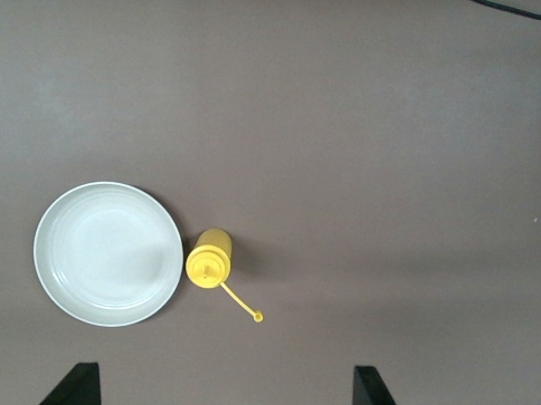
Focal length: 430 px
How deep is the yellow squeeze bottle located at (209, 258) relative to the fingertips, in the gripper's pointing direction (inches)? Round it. Around 12 inches forward.
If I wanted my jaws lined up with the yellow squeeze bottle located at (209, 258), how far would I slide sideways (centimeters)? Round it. It comes to 4 centimeters left.
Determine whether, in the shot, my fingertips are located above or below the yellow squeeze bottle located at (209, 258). The fingertips appear below the yellow squeeze bottle located at (209, 258) in the shot.
